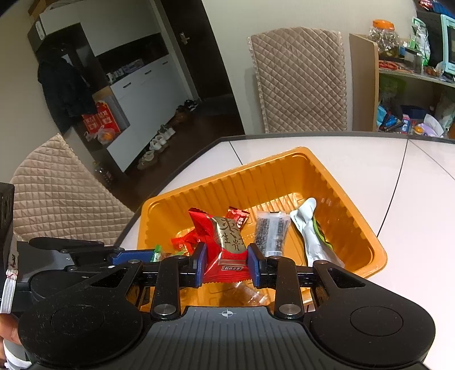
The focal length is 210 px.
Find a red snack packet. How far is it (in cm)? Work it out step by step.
Location: (226, 249)
Endpoints: (214, 217), (228, 282)
Size in the image = √((228 - 214)² + (282 - 217)²) = 66 px
Actual size ≈ 4.4 cm
Distance = focal length · actual size / size in the image = 210 · 4.4 / 66 = 14.0 cm
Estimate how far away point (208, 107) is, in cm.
264.8
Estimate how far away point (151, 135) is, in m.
2.266
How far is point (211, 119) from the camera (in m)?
2.364
